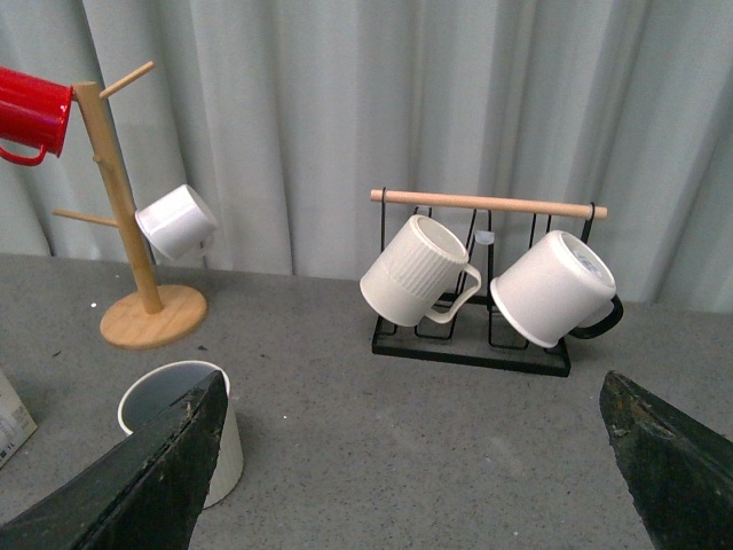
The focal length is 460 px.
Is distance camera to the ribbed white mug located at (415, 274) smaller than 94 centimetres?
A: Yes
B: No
A

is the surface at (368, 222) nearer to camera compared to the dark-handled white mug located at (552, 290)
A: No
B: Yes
A

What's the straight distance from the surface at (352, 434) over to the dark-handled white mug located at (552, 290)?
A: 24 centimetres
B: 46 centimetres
A

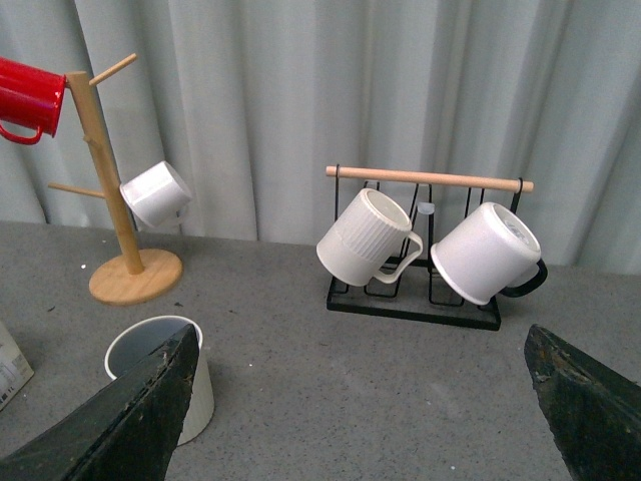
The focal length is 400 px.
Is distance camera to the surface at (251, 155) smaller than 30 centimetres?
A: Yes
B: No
B

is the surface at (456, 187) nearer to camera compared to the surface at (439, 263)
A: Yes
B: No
B

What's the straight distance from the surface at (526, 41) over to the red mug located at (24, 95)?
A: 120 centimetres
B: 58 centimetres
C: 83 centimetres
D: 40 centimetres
B

